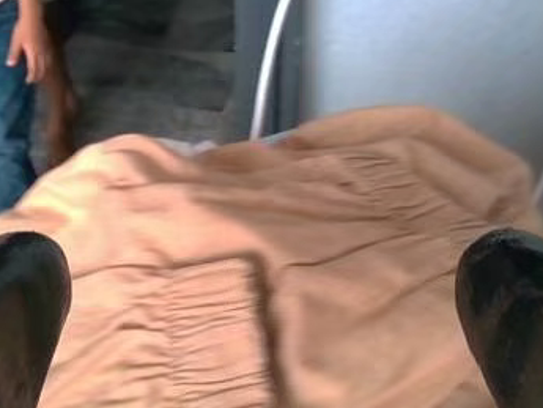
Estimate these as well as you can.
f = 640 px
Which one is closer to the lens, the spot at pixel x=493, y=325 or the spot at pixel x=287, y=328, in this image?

The nearer to the camera, of the spot at pixel x=493, y=325 and the spot at pixel x=287, y=328, is the spot at pixel x=493, y=325.

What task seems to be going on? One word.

Laundry

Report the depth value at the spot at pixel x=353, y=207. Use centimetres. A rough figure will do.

In camera coordinates, the spot at pixel x=353, y=207 has a depth of 26 cm.

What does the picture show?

A gripper's two dark fingers are in front of a tan garment with gathered, elastic-looking sections, with part of a person in the background.

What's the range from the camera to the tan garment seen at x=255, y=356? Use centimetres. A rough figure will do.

From the lens, the tan garment seen at x=255, y=356 is about 20 cm away.

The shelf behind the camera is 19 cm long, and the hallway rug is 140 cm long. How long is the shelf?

19 cm

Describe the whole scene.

A rumpled tan garment with gathered sections fills most of the view, between two dark gripper fingers. Behind it are a pale grey-blue surface, a white cord-like strip and a dark floor. At the upper left, part of a person in blue jeans is visible.

